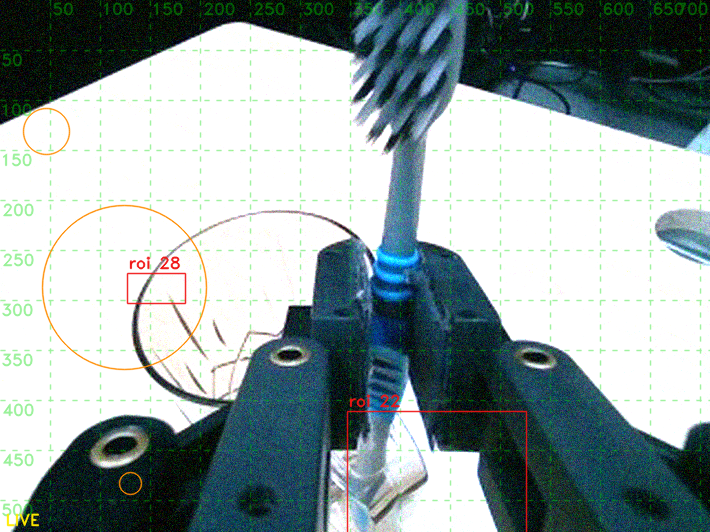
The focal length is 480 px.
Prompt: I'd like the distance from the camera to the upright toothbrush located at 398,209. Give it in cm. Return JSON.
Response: {"result_cm": 8.8}

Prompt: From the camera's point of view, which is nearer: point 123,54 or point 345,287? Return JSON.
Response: {"result": "point 345,287"}

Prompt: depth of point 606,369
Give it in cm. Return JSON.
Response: {"result_cm": 23.4}

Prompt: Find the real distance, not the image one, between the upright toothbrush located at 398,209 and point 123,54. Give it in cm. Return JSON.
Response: {"result_cm": 77.4}

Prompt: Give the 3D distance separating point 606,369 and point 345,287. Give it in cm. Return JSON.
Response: {"result_cm": 19.7}

